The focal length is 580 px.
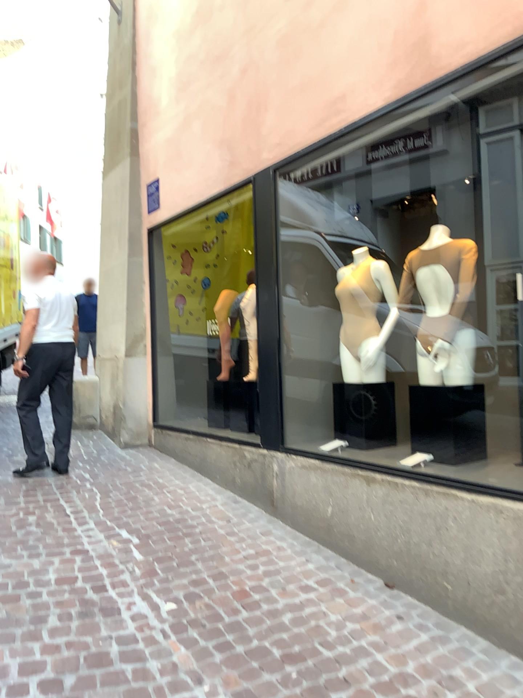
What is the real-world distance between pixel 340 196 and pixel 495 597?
8.76 ft

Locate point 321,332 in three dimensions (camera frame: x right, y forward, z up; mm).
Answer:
(394, 3871, 96)

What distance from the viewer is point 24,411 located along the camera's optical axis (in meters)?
4.31

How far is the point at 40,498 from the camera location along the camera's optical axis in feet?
12.6

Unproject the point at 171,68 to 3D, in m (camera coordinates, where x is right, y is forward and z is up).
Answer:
(-0.78, 4.93, 2.37)

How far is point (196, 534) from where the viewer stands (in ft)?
11.1

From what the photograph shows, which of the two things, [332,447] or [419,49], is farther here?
[332,447]

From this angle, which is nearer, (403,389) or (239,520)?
(239,520)

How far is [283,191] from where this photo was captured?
3768mm

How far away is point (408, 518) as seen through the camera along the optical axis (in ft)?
9.07

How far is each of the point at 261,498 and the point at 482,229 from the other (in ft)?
7.10

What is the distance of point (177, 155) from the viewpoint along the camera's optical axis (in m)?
4.79

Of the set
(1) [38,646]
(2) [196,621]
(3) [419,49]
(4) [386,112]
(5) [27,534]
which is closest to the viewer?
(1) [38,646]

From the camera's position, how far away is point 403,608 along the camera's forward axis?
266 cm

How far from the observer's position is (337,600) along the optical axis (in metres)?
2.71

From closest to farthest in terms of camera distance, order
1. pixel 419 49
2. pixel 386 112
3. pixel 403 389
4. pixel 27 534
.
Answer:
pixel 419 49 < pixel 386 112 < pixel 27 534 < pixel 403 389

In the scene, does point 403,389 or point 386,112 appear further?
point 403,389

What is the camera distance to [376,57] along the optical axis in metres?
2.90

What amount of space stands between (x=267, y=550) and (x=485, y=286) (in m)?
1.93

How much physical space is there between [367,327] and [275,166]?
1.15 m

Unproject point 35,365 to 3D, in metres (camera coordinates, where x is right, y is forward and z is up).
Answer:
(-1.68, 4.29, -0.14)

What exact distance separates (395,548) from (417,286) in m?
1.35

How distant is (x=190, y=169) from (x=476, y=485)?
128 inches
